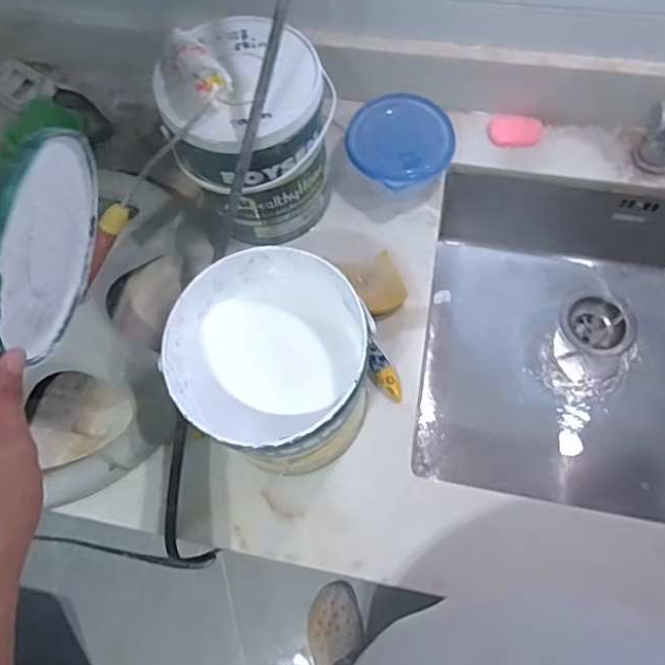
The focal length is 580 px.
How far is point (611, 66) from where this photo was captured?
26.36 inches

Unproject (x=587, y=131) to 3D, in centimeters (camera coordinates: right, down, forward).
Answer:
(35.0, -27.7, 75.3)

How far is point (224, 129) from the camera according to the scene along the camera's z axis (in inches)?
21.21

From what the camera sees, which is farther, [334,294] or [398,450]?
[398,450]

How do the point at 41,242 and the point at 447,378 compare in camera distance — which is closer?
the point at 41,242

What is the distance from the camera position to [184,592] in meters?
1.377

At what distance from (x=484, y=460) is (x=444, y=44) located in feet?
1.878

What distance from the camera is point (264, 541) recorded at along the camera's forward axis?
0.627 meters

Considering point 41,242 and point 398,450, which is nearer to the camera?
point 41,242

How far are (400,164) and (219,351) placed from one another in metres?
0.327

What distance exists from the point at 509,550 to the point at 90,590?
1.086 metres

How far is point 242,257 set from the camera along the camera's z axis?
52.7cm

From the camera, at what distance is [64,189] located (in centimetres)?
43.4

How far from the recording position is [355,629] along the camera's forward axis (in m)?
1.297

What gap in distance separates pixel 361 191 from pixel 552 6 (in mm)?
320

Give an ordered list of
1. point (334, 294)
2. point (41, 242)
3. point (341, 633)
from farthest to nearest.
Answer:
point (341, 633)
point (334, 294)
point (41, 242)

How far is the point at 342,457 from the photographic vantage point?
0.640 m

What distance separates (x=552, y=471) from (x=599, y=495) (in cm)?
6.3

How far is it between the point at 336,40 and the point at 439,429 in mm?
566

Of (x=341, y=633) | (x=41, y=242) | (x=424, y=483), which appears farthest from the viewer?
(x=341, y=633)

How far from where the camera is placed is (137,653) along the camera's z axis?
135.1 centimetres

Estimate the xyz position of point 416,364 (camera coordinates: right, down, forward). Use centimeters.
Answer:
(9.7, 3.3, 68.0)

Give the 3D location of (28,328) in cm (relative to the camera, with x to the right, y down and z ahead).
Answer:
(-21.7, -0.5, 41.9)
